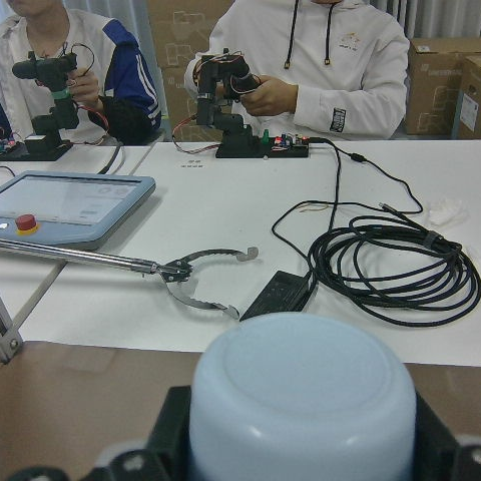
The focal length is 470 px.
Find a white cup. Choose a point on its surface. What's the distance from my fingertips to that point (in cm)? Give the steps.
Where the fingertips would meet: at (290, 408), depth ≈ 16.0 cm
White cup: at (302, 398), depth ≈ 10.8 cm
Ahead = object depth - fingertip depth = 10.8 - 16.0 = -5.2 cm
Right of the fingertips ≈ -0.1 cm
Down from the fingertips ≈ -2.1 cm
Total distance = √(ahead² + right² + down²) = √((-5.2)² + (-0.1)² + (-2.1)²) = 5.6 cm
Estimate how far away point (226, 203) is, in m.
0.831
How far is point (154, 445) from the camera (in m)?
0.117
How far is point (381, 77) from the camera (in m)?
1.230
